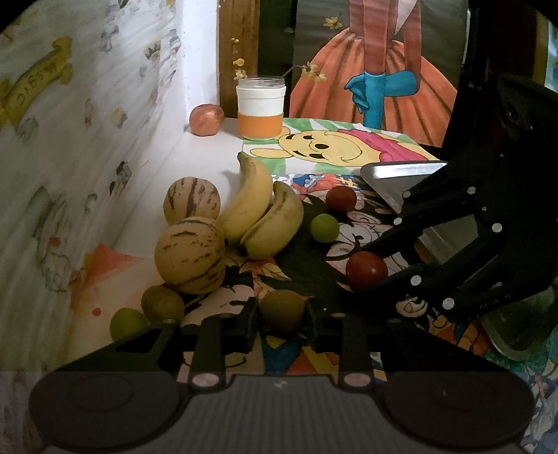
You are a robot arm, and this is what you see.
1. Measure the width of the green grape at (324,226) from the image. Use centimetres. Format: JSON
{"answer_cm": 2.5}
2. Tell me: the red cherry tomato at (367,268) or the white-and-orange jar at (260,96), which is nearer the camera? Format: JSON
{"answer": "red cherry tomato"}
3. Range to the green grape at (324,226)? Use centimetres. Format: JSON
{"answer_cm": 21.9}
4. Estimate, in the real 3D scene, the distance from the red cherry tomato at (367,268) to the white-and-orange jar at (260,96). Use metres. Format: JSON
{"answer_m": 0.329}
